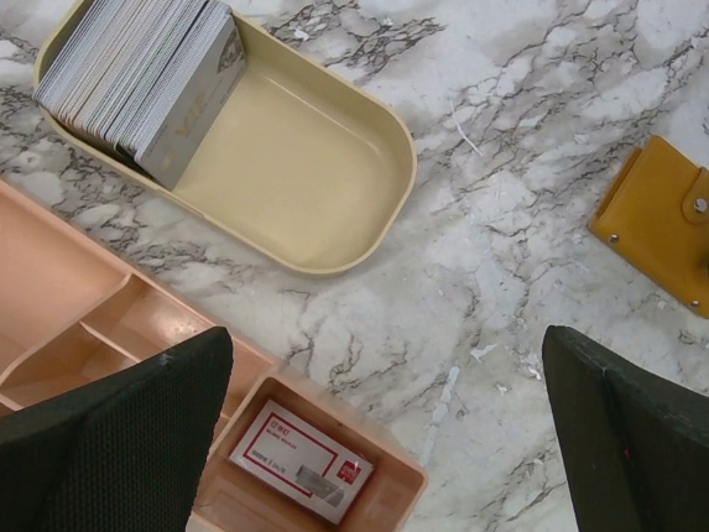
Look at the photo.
### What is the depth value of pixel [60, 243], in mm?
274 mm

### Tell me if pixel [505, 214] is nearer to the camera than 140 mm. True or false?
False

### What's the depth to pixel [422, 172], in mm?
331 mm

### Is pixel [261, 290] more than 530 mm from where the picture was taken? True or false?
False

### What's the camera depth reading for pixel [402, 140], in mm?
293 mm

### Nearer to camera: pixel [672, 522], or pixel [444, 196]?
Pixel [672, 522]

### what's the real distance pixel [505, 214] to pixel [60, 243]
Answer in mm.
246 mm

### dist pixel [261, 290] to pixel [422, 172], in mm?
120 mm

